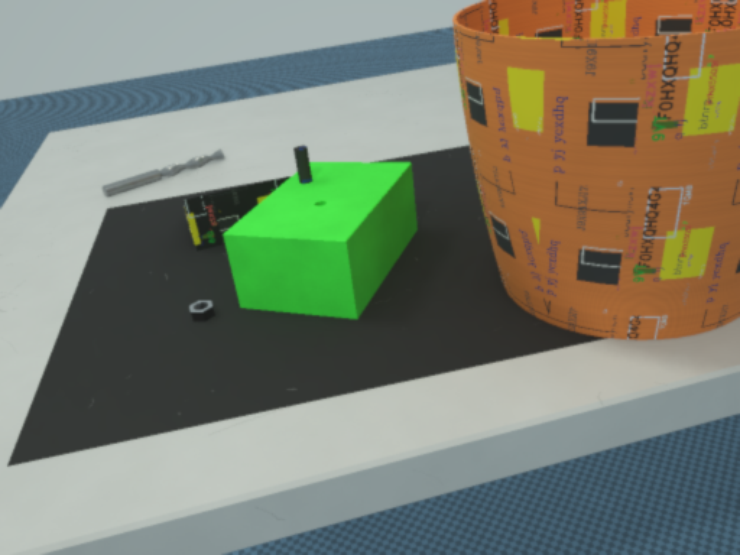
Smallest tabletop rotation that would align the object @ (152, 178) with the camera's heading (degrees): 56
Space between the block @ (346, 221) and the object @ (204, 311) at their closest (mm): 15
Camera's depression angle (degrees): 28
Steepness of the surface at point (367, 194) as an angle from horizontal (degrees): 0
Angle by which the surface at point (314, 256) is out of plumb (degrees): 0
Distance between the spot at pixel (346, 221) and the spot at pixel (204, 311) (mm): 97
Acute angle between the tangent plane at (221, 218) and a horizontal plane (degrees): 90
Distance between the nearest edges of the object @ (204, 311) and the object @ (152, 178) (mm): 249
